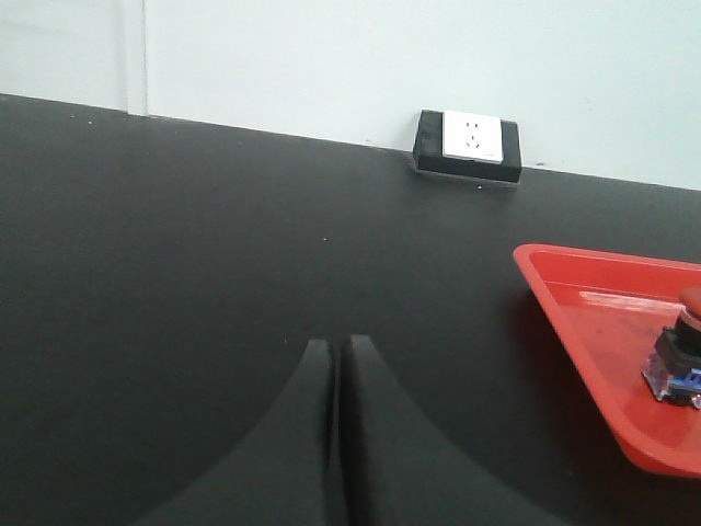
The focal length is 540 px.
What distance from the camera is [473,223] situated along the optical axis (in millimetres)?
627

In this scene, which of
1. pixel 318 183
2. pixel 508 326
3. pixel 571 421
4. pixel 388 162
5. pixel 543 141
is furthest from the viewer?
pixel 543 141

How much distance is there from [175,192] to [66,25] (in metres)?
0.391

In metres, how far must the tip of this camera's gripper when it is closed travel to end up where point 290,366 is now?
0.247

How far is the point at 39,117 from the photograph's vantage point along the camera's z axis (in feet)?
2.483

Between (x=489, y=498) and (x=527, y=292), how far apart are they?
45.4 cm

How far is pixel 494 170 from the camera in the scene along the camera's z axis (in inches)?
30.18

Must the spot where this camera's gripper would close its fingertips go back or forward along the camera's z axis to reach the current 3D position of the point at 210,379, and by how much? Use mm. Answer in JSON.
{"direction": "forward", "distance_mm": 218}

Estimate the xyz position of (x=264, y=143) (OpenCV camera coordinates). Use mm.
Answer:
(-109, -140, 792)

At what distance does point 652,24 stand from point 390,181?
43.4 centimetres

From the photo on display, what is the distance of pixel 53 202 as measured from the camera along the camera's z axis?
0.532 m

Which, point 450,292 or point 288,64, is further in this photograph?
point 288,64

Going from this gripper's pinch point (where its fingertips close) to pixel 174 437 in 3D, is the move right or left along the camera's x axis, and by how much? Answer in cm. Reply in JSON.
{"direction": "left", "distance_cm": 8.9}

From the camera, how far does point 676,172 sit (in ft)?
2.816

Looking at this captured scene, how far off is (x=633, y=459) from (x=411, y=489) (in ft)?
0.986

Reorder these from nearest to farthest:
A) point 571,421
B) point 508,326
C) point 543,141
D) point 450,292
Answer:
point 571,421 → point 508,326 → point 450,292 → point 543,141

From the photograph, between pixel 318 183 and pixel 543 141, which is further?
pixel 543 141

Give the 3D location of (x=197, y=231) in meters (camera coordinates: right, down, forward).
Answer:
(-0.134, -0.006, 0.515)

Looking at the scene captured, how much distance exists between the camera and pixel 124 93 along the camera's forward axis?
0.828 metres

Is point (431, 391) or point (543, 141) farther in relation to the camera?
point (543, 141)

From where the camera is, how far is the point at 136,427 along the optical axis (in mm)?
298

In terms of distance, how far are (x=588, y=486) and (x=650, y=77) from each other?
0.692m

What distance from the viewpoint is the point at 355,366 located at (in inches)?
3.95

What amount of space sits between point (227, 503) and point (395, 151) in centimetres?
80.4

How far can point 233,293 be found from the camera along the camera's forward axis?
429mm

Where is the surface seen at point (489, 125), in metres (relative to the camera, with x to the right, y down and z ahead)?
(0.220, -0.166, 0.799)

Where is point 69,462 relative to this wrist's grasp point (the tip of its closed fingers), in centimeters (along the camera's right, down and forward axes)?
(-13.5, 8.3, 15.4)
